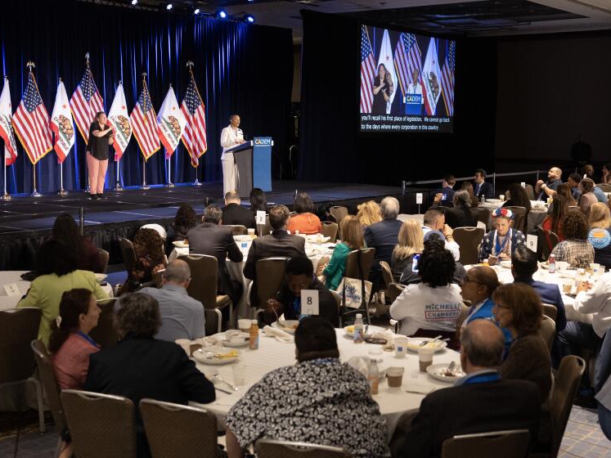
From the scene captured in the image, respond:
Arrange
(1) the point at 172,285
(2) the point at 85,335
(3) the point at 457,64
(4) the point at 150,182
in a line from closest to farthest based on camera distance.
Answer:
1. (2) the point at 85,335
2. (1) the point at 172,285
3. (4) the point at 150,182
4. (3) the point at 457,64

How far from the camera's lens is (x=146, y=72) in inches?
646

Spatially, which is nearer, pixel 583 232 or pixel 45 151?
pixel 583 232

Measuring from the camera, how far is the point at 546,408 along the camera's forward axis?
4006mm

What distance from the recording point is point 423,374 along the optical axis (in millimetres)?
4238

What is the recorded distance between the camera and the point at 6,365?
511 cm

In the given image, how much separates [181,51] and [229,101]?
1.80m

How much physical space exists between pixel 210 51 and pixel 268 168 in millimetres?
4459

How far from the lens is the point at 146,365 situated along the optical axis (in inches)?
144

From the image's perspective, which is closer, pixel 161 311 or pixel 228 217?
pixel 161 311

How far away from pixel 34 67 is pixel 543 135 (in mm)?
14378

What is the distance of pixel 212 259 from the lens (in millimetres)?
6913

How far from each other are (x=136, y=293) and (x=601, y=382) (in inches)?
104

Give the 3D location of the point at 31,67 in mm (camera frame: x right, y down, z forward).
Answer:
(-4829, -2847, 14344)

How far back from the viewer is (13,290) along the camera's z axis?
6.08 metres

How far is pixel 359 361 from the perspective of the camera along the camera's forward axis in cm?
403

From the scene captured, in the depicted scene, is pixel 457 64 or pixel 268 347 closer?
pixel 268 347

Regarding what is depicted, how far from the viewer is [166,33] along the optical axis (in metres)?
16.7

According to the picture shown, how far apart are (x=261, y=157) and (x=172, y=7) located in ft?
14.6

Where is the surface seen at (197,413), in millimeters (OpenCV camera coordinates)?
(-452, 773, 3417)

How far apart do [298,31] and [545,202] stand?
402 inches

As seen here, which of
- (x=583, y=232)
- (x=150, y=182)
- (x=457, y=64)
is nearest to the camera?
(x=583, y=232)

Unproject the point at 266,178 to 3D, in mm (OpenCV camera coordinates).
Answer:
(-703, -900, 14610)
